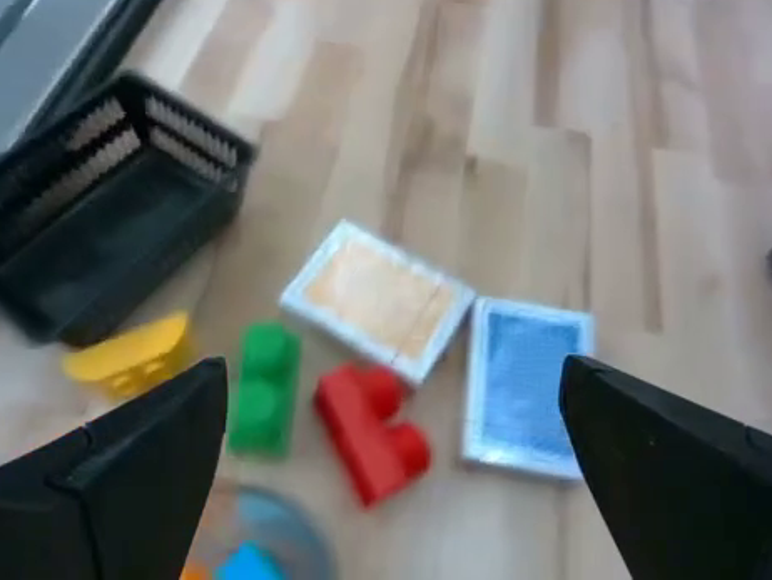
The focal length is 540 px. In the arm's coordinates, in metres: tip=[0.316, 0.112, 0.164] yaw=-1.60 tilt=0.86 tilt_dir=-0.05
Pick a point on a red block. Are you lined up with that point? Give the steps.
Red block: pixel (385, 452)
Spot straight below the gripper: (367, 497)
Offset right in the picture ≈ 0.007 m
Offset up in the picture ≈ 0.018 m
Picture right, in the arm's axes = (cos(yaw), sin(yaw)) = (cos(-1.60), sin(-1.60)) = (-0.029, -1.000)
Picture up, in the arm's axes = (-sin(yaw), cos(yaw)) = (1.000, -0.029)
Move = offset right × picture right + offset up × picture up = 0.007 × (-0.029, -1.000) + 0.018 × (1.000, -0.029) = (0.018, -0.008) m
Target = tip + move = (0.316, 0.112) + (0.018, -0.008) = (0.334, 0.104) m
Distance to move = √(0.018² + (-0.008)²) = 0.01970 m
Lined up (within 0.02 m)? 0.01970 < 0.02, so yes
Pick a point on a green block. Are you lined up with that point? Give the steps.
Green block: pixel (263, 403)
Spot straight below the gripper: (367, 497)
Offset right in the picture ≈ -0.049 m
Offset up in the picture ≈ 0.039 m
Picture right, in the arm's axes = (cos(yaw), sin(yaw)) = (cos(-1.60), sin(-1.60)) = (-0.029, -1.000)
Picture up, in the arm's axes = (-sin(yaw), cos(yaw)) = (1.000, -0.029)
Move = offset right × picture right + offset up × picture up = -0.049 × (-0.029, -1.000) + 0.039 × (1.000, -0.029) = (0.040, 0.048) m
Target = tip + move = (0.316, 0.112) + (0.040, 0.048) = (0.356, 0.160) m
Distance to move = √(0.040² + 0.048²) = 0.062 m
Lined up (within 0.02 m)? 0.062 ≥ 0.02, so no
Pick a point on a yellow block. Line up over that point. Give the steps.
Yellow block: pixel (151, 353)
Spot straight below the gripper: (367, 497)
Offset right in the picture ≈ -0.107 m
Offset up in the picture ≈ 0.065 m
Picture right, in the arm's axes = (cos(yaw), sin(yaw)) = (cos(-1.60), sin(-1.60)) = (-0.029, -1.000)
Picture up, in the arm's axes = (-sin(yaw), cos(yaw)) = (1.000, -0.029)
Move = offset right × picture right + offset up × picture up = -0.107 × (-0.029, -1.000) + 0.065 × (1.000, -0.029) = (0.068, 0.105) m
Target = tip + move = (0.316, 0.112) + (0.068, 0.105) = (0.384, 0.217) m
Distance to move = √(0.068² + 0.105²) = 0.125 m
Lined up to begin with (within 0.02 m)? 0.125 ≥ 0.02, so no
